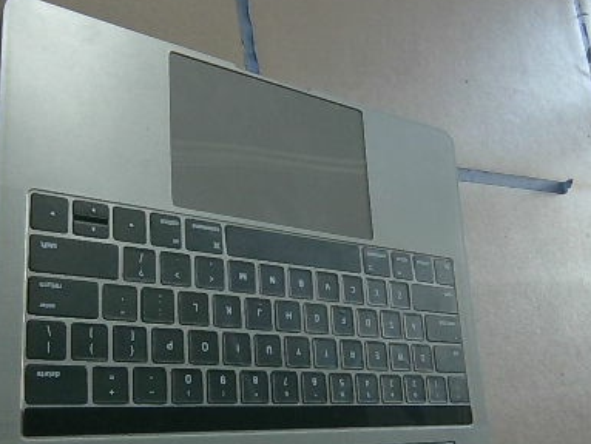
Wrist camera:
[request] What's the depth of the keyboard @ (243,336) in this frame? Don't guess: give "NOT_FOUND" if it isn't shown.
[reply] 0.357 m.
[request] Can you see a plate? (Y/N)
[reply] N.
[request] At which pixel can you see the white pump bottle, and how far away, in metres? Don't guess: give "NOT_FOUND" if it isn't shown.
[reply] NOT_FOUND
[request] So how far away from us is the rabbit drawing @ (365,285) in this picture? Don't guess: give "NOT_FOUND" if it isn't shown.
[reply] NOT_FOUND
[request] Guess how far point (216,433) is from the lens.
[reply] 0.334 m.
